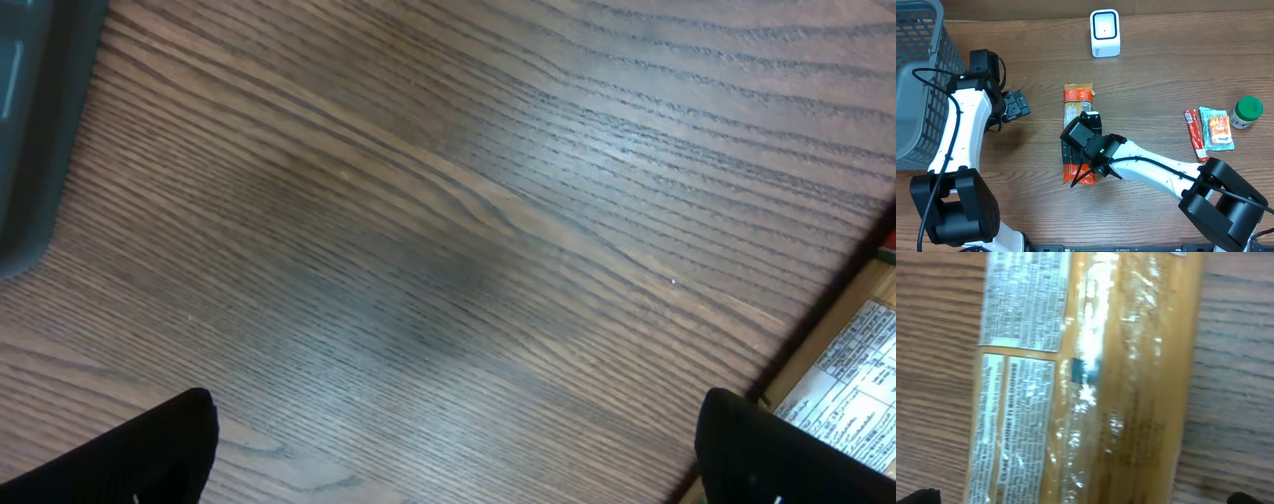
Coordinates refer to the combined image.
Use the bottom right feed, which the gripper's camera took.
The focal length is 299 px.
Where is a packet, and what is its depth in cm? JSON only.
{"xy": [1095, 390], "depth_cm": 10.0}
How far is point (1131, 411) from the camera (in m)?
0.099
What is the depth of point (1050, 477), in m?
0.104
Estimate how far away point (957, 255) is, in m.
0.151
